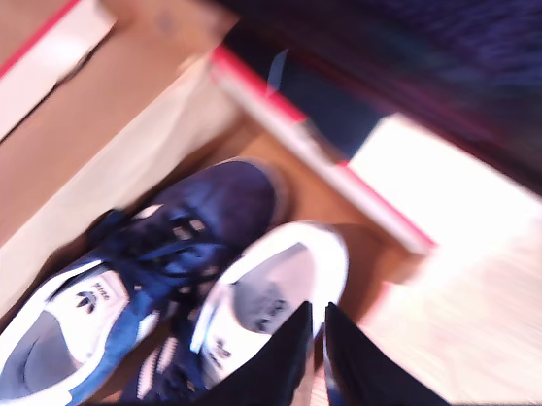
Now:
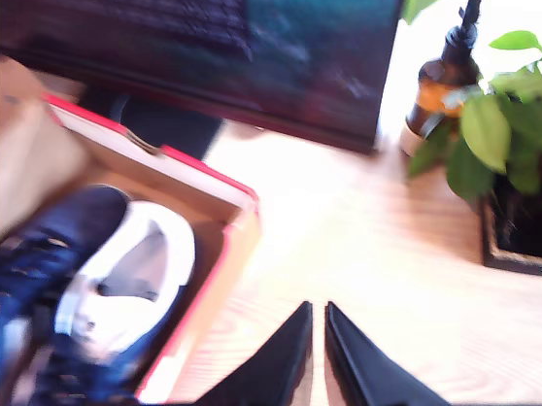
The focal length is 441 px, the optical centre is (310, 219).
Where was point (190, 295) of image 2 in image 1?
hidden
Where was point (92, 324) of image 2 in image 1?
[226, 356]
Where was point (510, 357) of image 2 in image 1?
out of view
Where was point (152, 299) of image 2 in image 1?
hidden
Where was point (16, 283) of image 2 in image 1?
[150, 277]
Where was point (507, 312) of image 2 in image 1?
out of view
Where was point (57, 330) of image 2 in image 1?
[191, 349]
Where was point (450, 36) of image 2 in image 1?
out of view
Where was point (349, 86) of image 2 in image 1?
out of view
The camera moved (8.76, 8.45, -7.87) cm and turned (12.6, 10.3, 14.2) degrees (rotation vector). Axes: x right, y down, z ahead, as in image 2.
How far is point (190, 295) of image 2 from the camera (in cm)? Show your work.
In image 1: hidden, so can't triangulate
Depth by eye ≈ 41.7 cm
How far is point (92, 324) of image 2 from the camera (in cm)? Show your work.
In image 1: (226, 356)
Lens distortion: small
Corrected for the turn = (226, 356) rotated by (-12.6, -10.3, -14.2) degrees = (183, 512)
Parallax in y = 512 − 324 = 188 px
Pixels from centre = 512 − 219 = 293 px
Depth = (focal length × move down − pixels from centre × move ahead) ÷ parallax = (441 × 8.45 − 293 × (-7.87)) ÷ 188 = (3726.45 − (-2305.91)) ÷ 188 = 6032.36 ÷ 188 = 32.1 cm
